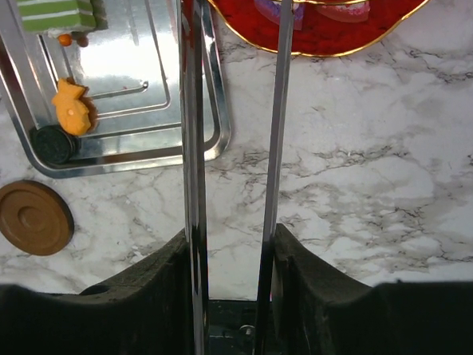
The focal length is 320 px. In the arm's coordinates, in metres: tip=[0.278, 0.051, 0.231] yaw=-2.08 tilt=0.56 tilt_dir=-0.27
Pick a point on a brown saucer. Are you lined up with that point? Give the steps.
Brown saucer: at (33, 218)
Going straight down, the gripper lands at: (267, 141)
Offset right in the image ~ -0.314 m
Offset up in the image ~ -0.112 m
Image right, in the arm's axes = (cos(yaw), sin(yaw)) = (cos(-2.08), sin(-2.08)) = (-0.487, -0.873)
Image up, in the arm's axes = (-sin(yaw), cos(yaw)) = (0.873, -0.487)
Move = offset right * image right + offset up * image up = -0.314 * (-0.487, -0.873) + (-0.112) * (0.873, -0.487) = (0.055, 0.329) m
Goal = tip + move = (0.278, 0.051) + (0.055, 0.329) = (0.333, 0.380) m
Length of the move = sqrt(0.055**2 + 0.329**2) = 0.334 m
Lined up (within 0.02 m)? 0.334 >= 0.02, so no
